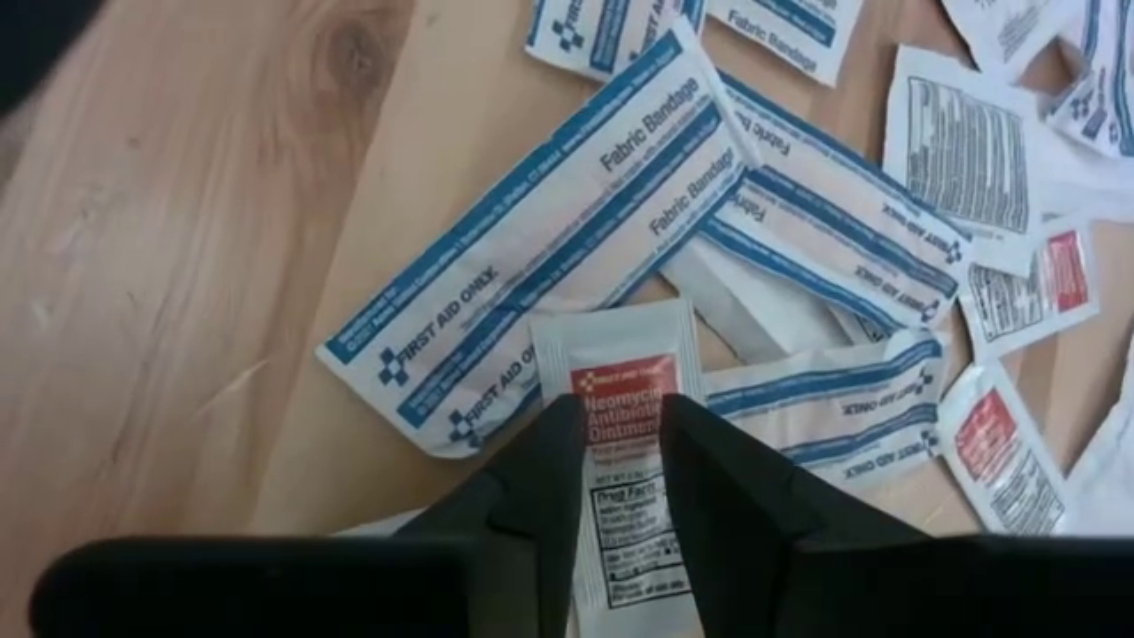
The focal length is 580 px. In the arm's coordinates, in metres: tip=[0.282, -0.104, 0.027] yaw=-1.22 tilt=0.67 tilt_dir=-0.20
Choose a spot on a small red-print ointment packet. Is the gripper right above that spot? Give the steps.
Small red-print ointment packet: pixel (619, 442)
Where the gripper would land: (623, 424)
Error right in the picture ≈ -0.001 m
Error up in the picture ≈ -0.003 m
Picture right, in the arm's axes = (cos(yaw), sin(yaw)) = (cos(-1.22), sin(-1.22)) = (0.344, -0.939)
Picture up, in the arm's axes = (-sin(yaw), cos(yaw)) = (0.939, 0.344)
Move = error right × picture right + error up × picture up = -0.001 × (0.344, -0.939) + (-0.003) × (0.939, 0.344) = (-0.003, 0.000) m
Target = tip + move = (0.282, -0.104) + (-0.003, 0.000) = (0.279, -0.104) m
Distance to move = √((-0.003)² + 0.000²) = 0.003 m
Lined up (within 0.02 m)? 0.003 < 0.02, so yes
